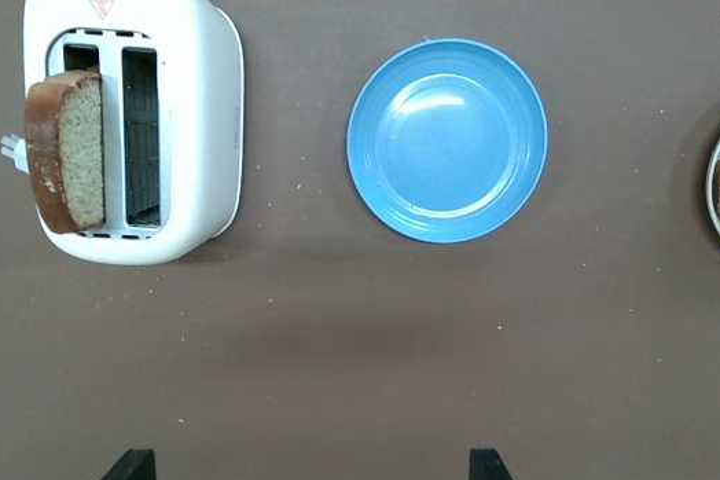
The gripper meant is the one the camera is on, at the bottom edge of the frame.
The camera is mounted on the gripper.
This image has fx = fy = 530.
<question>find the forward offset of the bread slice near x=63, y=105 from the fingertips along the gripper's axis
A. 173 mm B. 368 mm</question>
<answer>A.</answer>
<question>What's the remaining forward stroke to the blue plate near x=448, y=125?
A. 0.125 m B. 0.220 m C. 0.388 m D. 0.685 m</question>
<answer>C.</answer>
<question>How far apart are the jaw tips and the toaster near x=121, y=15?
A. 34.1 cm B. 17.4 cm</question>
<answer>A.</answer>
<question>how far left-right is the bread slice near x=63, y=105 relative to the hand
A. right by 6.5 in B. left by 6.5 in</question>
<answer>B.</answer>
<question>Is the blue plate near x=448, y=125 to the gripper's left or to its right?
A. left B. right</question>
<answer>B.</answer>
